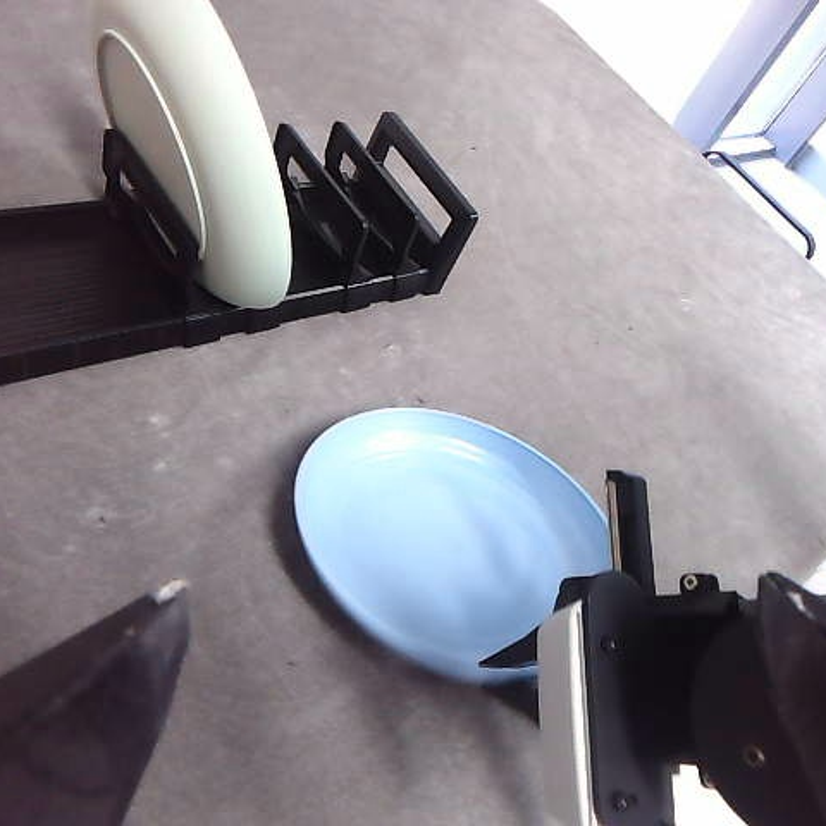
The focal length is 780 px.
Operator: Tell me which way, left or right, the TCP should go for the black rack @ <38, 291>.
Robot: left
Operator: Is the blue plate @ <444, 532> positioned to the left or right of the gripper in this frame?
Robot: left
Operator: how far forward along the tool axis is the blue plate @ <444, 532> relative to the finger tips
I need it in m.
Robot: 0.311
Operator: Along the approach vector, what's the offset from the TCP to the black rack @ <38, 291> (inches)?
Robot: 13.6
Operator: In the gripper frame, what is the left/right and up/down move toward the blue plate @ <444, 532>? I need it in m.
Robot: 0.019 left, then 0.161 down
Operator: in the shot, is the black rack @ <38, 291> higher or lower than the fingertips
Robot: higher
